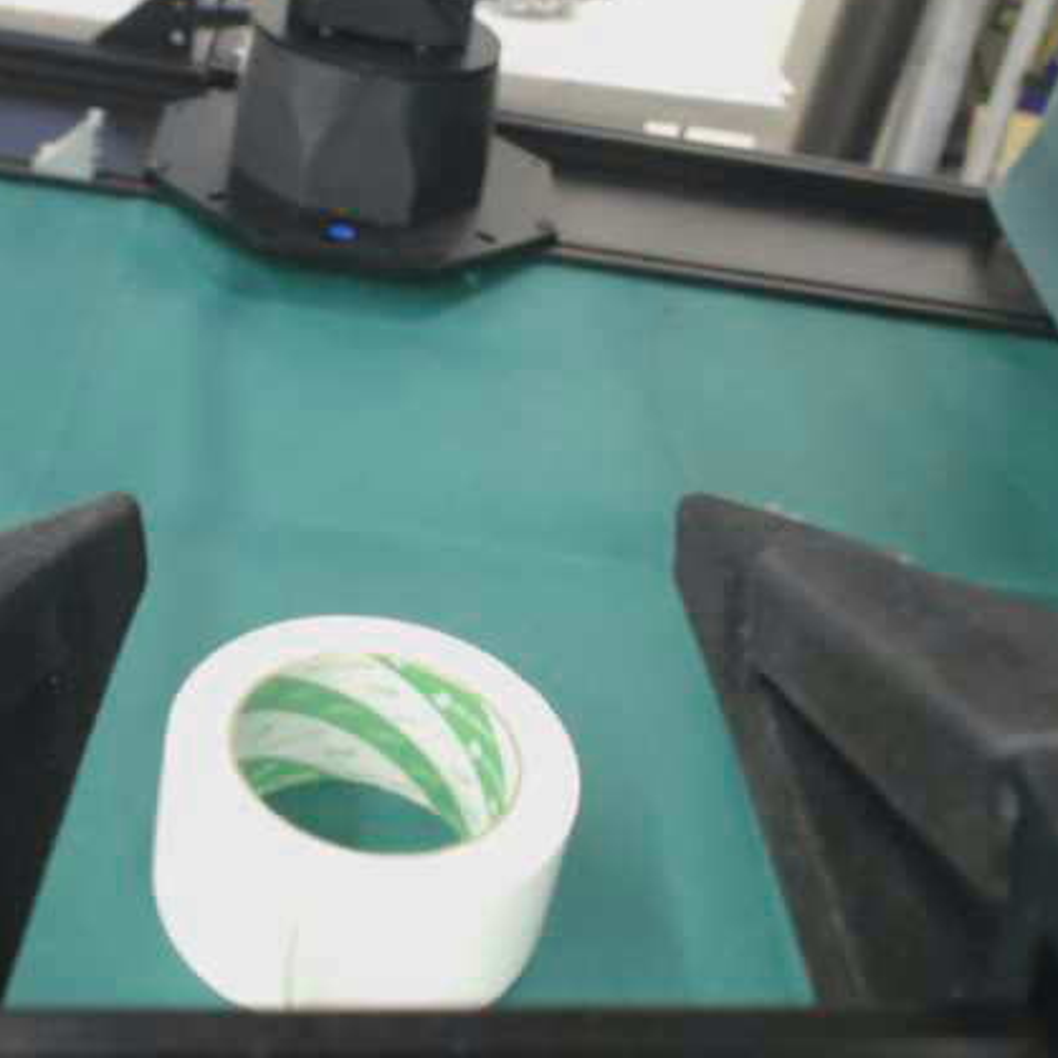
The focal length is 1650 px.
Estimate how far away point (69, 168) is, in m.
0.836
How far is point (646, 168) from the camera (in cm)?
98.4
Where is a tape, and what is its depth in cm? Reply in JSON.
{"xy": [284, 917], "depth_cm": 39.3}
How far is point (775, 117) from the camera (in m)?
1.332
